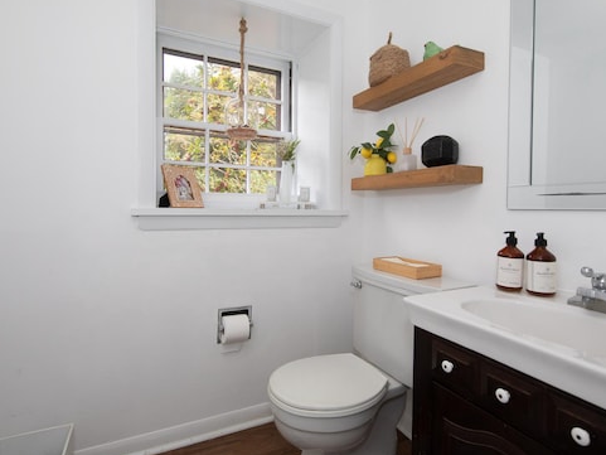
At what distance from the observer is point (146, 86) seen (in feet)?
4.72

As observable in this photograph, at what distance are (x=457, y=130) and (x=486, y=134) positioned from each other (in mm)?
138

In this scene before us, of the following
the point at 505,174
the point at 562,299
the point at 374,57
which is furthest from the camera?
the point at 374,57

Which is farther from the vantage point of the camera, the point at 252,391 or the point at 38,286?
the point at 252,391

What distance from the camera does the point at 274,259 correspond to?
5.78ft

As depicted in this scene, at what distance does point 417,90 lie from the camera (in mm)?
1557

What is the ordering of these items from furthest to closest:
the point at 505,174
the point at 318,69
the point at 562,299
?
the point at 318,69
the point at 505,174
the point at 562,299

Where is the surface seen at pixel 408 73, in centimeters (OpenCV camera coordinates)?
(46, -67, 147)

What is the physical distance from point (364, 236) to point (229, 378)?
1049 mm

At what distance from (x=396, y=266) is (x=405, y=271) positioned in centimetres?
5

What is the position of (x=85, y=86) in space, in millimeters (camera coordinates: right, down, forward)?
(-884, -574, 1355)

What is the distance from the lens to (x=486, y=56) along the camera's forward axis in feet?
4.33

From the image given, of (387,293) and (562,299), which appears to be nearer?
(562,299)

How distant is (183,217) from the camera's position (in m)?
1.55

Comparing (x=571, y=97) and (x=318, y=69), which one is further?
(x=318, y=69)

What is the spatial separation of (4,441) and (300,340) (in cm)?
125

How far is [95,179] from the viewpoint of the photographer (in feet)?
4.57

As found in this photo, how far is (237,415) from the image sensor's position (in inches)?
67.6

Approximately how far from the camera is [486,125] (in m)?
1.33

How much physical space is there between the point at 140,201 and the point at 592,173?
1647 millimetres

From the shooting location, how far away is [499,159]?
51.0 inches

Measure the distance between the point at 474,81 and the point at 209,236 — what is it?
1334mm

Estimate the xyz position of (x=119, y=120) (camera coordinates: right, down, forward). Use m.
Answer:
(-0.78, -0.45, 1.42)
